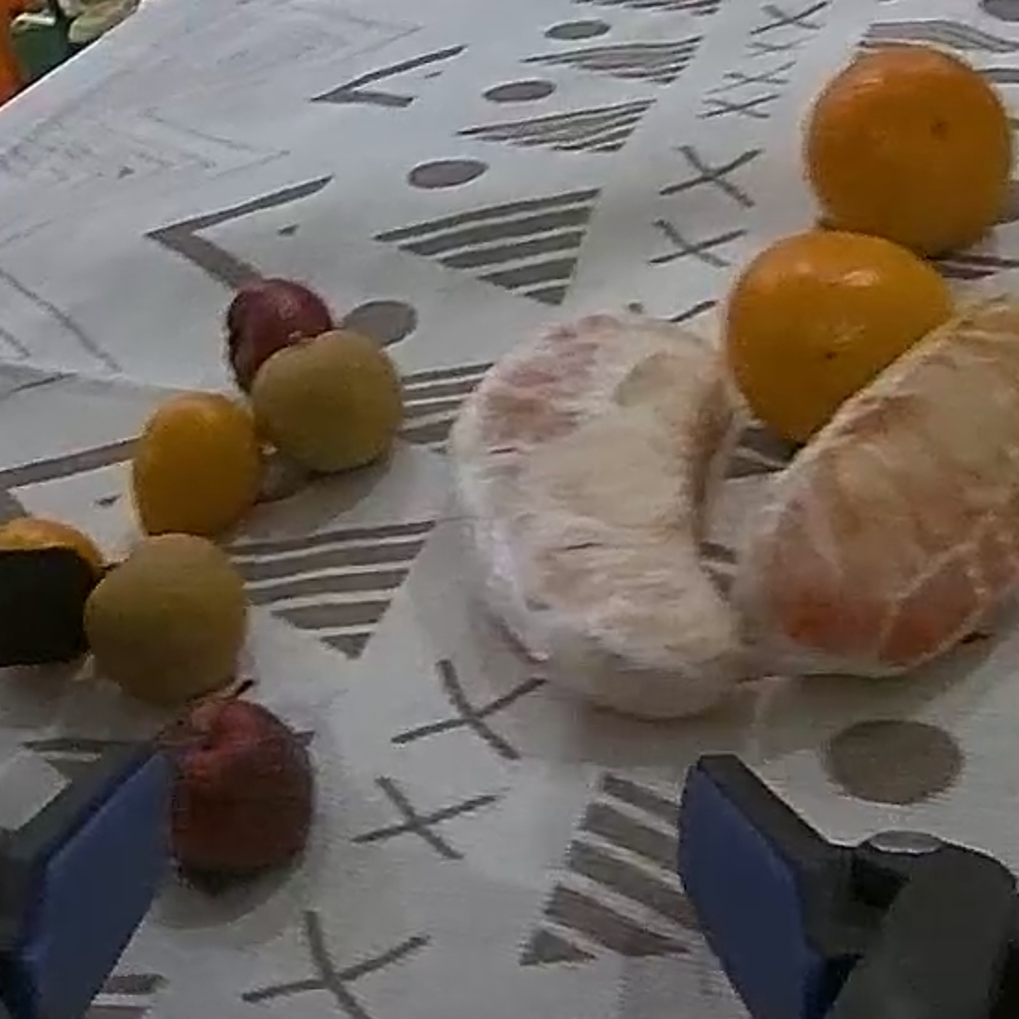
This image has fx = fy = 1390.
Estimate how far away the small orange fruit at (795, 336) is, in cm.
22.8
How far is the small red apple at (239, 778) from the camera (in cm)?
19.7
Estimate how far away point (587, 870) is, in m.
0.175
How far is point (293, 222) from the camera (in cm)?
32.1
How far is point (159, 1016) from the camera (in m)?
0.172
